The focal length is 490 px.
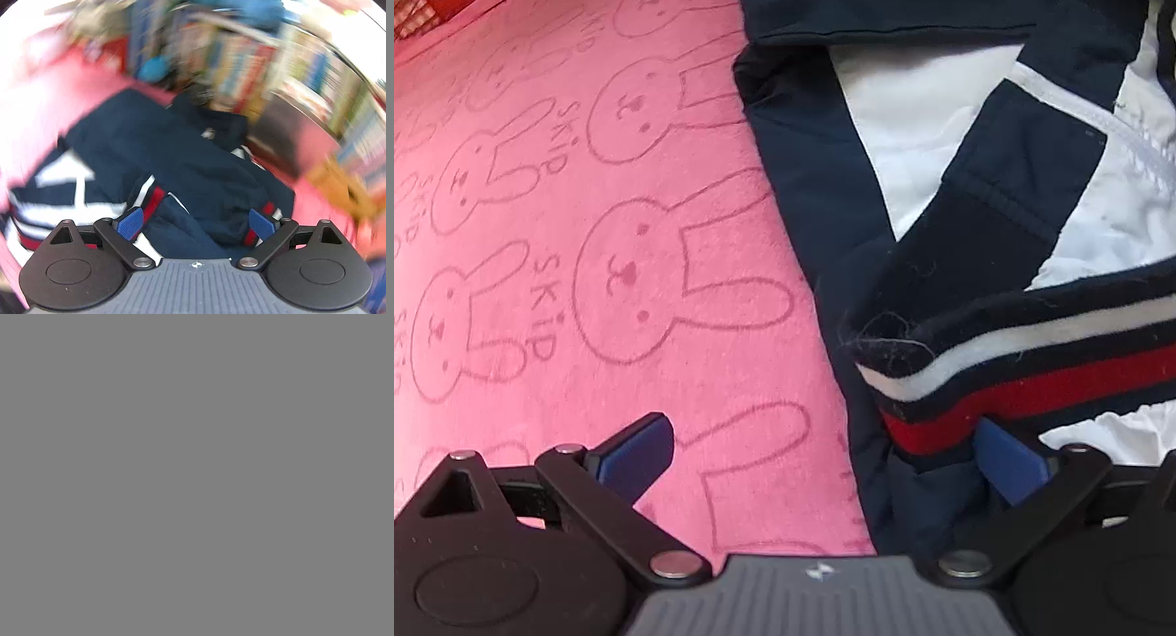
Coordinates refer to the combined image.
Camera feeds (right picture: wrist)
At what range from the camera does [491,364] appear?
0.711 feet

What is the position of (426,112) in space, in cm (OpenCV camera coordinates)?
(-27.9, -15.4, 27.8)

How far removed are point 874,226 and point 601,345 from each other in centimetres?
12.8

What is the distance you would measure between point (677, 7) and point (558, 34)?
3.52 inches

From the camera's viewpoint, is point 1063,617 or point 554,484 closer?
point 1063,617

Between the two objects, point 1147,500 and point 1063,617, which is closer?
point 1063,617

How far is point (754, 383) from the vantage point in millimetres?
192

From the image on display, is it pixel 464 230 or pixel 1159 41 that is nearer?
pixel 1159 41

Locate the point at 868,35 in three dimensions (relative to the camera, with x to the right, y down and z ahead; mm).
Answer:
(35, -126, 192)

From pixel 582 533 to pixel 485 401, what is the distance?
0.585ft

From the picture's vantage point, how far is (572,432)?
0.20m

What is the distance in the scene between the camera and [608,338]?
0.21 m

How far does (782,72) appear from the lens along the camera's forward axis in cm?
21.0

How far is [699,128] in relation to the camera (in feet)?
0.75

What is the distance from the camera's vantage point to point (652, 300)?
8.22 inches

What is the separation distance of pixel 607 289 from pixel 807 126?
115 millimetres

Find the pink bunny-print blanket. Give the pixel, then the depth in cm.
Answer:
[524,205], 23.8 cm

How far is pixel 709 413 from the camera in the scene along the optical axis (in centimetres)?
19.1
